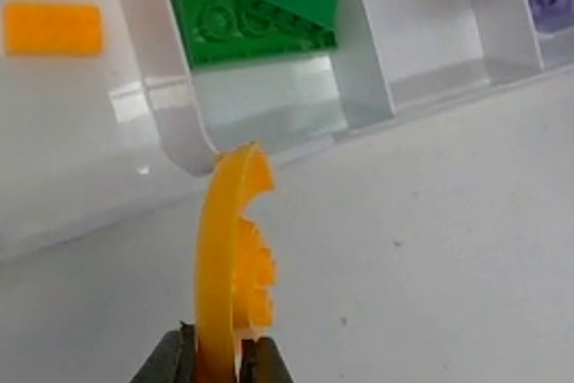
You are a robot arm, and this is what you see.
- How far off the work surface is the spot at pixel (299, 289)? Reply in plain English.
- The spot at pixel (299, 289) is 0.0 inches above the work surface.
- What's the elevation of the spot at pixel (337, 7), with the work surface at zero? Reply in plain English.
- Relative to the work surface, the height of the spot at pixel (337, 7) is 0.8 inches.
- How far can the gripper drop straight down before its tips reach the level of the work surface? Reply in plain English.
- To bring its tips level with the work surface, the hand must descend 6.3 inches.
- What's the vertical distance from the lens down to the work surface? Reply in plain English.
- The camera is 11.7 inches above the work surface.
